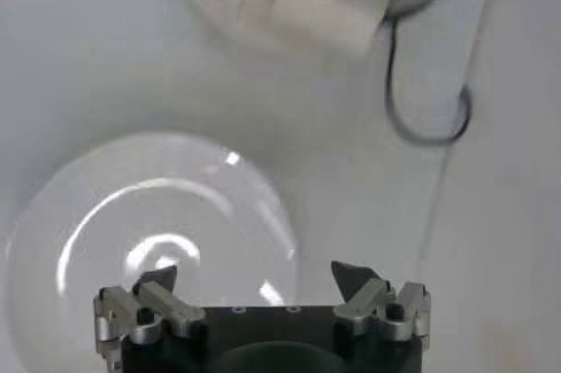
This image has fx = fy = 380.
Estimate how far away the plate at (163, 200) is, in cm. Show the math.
True size ≈ 30.6 cm
Edge pixels: (6, 312), (273, 188)
Size in pixels = √((273 - 6)² + (312 - 188)²) = 294 px
Distance from the camera = focal length × true size / size in pixels = 380 × 30.6 / 294 = 39.6 cm
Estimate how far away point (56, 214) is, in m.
0.381
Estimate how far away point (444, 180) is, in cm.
57.7
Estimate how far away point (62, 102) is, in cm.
38.7
